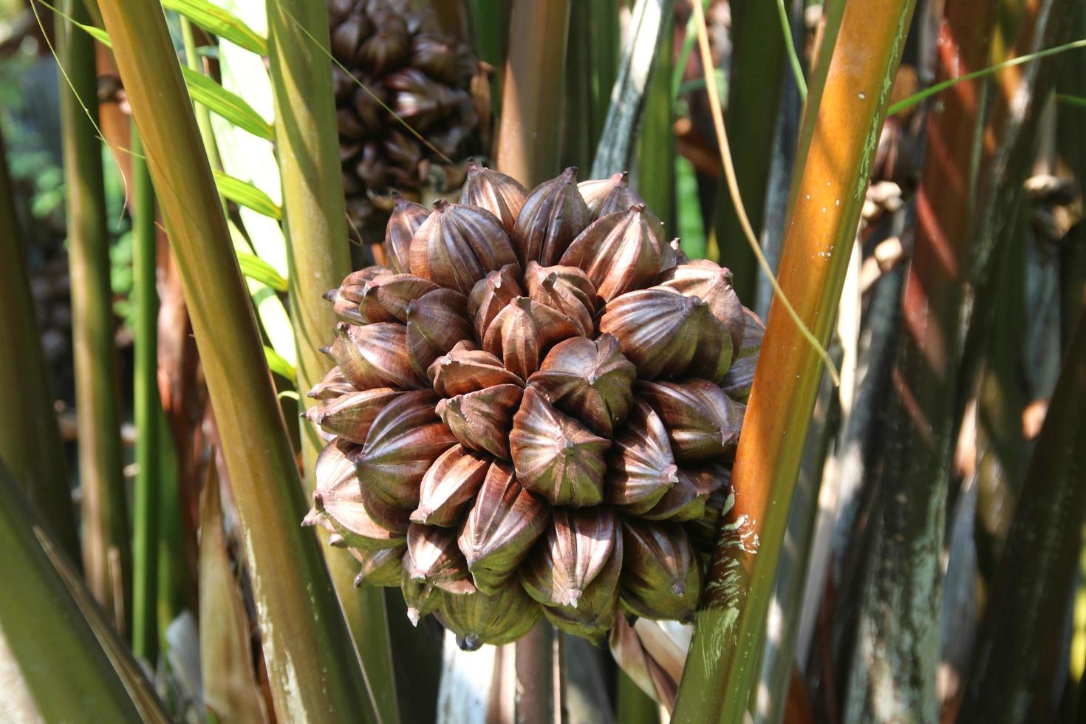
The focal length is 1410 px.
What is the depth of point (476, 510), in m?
0.80
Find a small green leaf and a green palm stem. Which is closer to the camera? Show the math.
Small green leaf: pixel (226, 104), depth: about 100.4 cm
Green palm stem: pixel (145, 406), depth: about 127.0 cm
Compare the depths: 100.4 < 127.0
Answer: small green leaf
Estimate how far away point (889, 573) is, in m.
1.16
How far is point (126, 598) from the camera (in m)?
1.30
